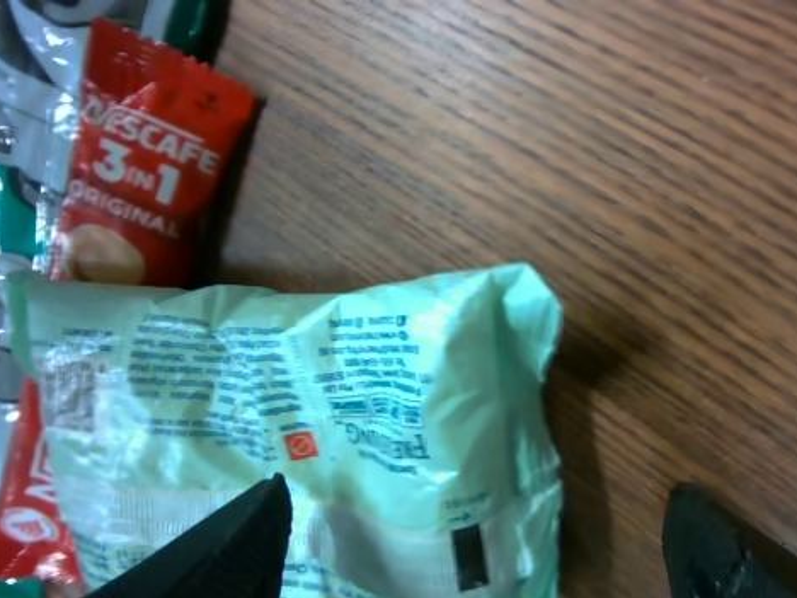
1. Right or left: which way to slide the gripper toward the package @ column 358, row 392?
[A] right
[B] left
[B] left
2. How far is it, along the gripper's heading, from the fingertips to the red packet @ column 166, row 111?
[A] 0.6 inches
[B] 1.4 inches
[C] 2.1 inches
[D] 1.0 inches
[C] 2.1 inches
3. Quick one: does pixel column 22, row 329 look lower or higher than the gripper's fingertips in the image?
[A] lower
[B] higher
[B] higher
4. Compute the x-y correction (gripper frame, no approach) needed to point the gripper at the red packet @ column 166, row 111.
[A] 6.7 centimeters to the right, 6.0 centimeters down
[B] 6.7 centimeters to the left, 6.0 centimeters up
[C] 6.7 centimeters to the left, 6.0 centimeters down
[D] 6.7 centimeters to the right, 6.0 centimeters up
[B] 6.7 centimeters to the left, 6.0 centimeters up
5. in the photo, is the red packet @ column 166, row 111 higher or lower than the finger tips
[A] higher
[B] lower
[A] higher
